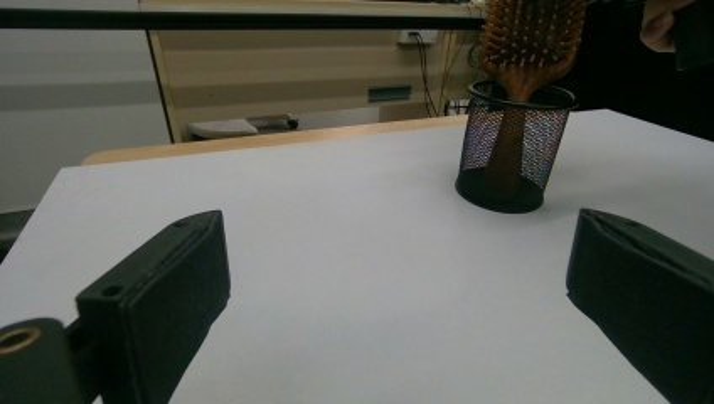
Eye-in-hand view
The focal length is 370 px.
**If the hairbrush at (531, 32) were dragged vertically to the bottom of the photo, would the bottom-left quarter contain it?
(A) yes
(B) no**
(B)

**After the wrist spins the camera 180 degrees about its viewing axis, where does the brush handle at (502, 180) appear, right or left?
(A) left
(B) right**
(A)

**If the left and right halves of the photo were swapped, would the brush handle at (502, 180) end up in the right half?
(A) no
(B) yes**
(A)

